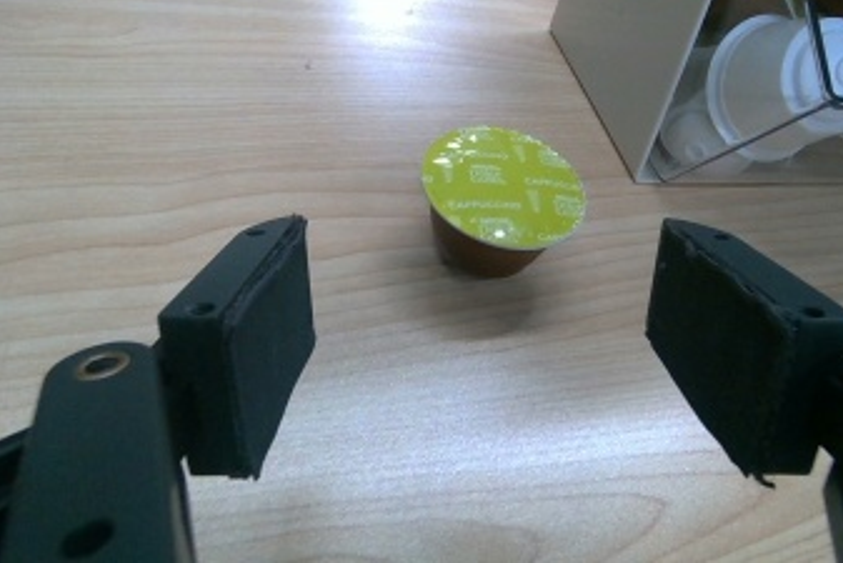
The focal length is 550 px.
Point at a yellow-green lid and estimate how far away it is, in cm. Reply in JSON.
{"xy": [504, 191], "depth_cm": 16.7}
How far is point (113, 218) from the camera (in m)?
0.18
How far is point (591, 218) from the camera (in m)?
0.22
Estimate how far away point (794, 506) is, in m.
0.16
